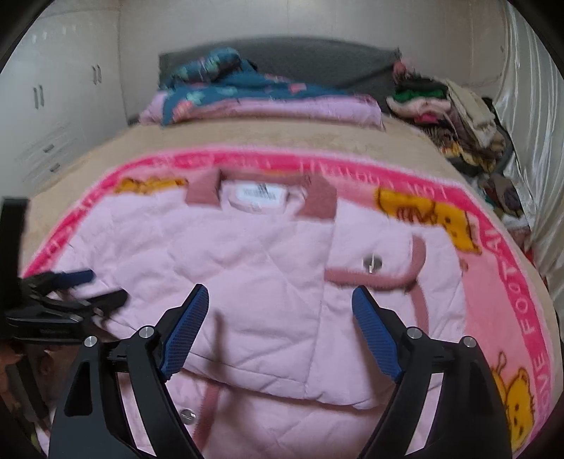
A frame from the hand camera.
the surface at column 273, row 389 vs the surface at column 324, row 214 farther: The surface at column 324, row 214.
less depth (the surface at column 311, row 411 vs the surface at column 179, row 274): The surface at column 311, row 411.
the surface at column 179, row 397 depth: 117 mm.
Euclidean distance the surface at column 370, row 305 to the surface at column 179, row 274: 137 mm.
